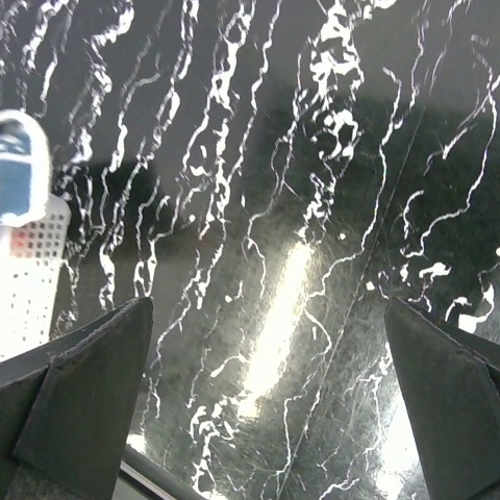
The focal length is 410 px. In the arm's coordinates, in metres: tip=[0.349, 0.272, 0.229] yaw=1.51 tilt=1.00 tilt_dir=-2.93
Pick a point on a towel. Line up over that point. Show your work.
Towel: pixel (5, 156)
Where the gripper would land: (370, 295)
Gap right in the image ~ -0.285 m
Gap up in the image ~ 0.120 m
Image right, in the arm's axes = (cos(yaw), sin(yaw)) = (cos(1.51), sin(1.51)) = (0.061, 0.998)
Image up, in the arm's axes = (-sin(yaw), cos(yaw)) = (-0.998, 0.061)
Move = gap right * image right + gap up * image up = -0.285 * (0.061, 0.998) + 0.120 * (-0.998, 0.061) = (-0.137, -0.277) m
New position = tip + move = (0.349, 0.272) + (-0.137, -0.277) = (0.212, -0.005) m
Distance to move = sqrt((-0.137)**2 + (-0.277)**2) = 0.309 m
Lined up already (within 0.02 m)? 0.309 >= 0.02, so no
